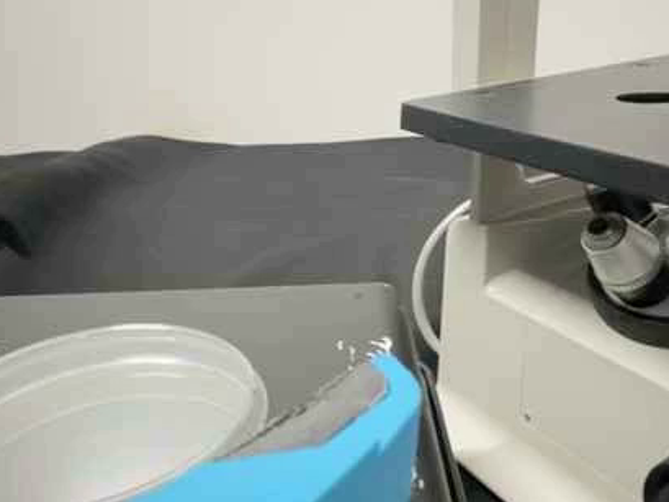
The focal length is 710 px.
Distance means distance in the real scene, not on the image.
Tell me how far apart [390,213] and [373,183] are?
0.111 m

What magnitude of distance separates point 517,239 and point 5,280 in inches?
18.46

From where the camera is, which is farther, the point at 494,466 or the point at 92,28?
the point at 92,28

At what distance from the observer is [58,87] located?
1.099m

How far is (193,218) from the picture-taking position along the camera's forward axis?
2.481ft

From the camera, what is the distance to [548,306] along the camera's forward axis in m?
0.307

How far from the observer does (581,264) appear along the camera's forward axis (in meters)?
0.325

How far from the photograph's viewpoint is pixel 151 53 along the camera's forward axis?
1.057 metres

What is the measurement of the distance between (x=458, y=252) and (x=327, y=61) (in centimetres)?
73.2

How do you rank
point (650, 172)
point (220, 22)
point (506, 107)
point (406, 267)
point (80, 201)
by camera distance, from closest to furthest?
point (650, 172), point (506, 107), point (406, 267), point (80, 201), point (220, 22)

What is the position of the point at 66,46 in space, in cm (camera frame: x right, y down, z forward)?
(-38.5, -29.2, 107.1)

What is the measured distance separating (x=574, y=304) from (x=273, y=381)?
14.8 cm

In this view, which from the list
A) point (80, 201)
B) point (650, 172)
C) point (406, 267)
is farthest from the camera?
point (80, 201)

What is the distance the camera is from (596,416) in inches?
10.97

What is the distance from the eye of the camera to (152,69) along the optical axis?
1.067 m

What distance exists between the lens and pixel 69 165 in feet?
2.690

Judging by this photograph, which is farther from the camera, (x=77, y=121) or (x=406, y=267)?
(x=77, y=121)

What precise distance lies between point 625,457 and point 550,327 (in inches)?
2.30

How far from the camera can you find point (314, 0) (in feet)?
3.274

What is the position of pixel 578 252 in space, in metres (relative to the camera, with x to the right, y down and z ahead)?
(0.115, 0.001, 0.333)

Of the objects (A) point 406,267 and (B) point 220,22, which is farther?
(B) point 220,22

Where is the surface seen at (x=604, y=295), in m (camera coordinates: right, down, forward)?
(0.106, 0.017, 0.277)

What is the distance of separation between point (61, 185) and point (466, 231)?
56.9 centimetres
